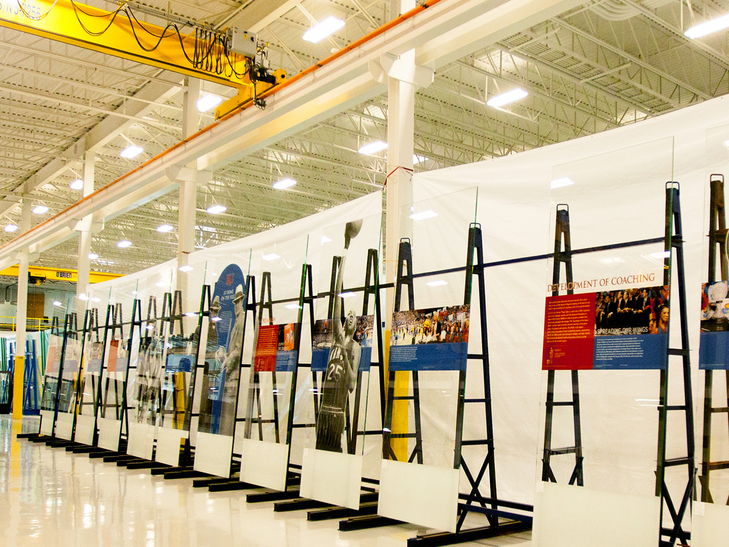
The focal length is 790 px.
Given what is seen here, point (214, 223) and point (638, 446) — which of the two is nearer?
point (638, 446)

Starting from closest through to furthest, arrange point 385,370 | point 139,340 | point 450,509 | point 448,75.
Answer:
point 450,509 → point 385,370 → point 139,340 → point 448,75

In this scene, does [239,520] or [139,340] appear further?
[139,340]

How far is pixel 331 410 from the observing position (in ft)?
22.8

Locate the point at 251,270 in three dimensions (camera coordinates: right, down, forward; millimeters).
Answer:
(-1236, -30, 8621)

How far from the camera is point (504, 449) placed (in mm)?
6407

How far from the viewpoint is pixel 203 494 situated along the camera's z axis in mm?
7834

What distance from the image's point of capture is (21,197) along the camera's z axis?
21560mm

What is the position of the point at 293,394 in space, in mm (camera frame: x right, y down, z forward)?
(-665, 1134, 7370)

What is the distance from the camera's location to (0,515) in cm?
657

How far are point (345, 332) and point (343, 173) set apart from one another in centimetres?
1408

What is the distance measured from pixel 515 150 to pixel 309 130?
16.6 ft

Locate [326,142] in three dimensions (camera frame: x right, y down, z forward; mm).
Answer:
(-863, -3010, 18142)

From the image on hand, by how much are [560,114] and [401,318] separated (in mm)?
11964

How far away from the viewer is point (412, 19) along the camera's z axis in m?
7.76

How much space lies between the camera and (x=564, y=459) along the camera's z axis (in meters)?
5.03

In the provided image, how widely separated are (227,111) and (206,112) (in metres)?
4.15

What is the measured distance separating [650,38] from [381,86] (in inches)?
280

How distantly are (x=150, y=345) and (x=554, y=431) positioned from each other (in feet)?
21.0

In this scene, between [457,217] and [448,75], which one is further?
[448,75]

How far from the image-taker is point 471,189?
6.27 meters

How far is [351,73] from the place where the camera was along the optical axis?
28.5 feet

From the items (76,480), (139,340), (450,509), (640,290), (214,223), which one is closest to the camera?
(640,290)
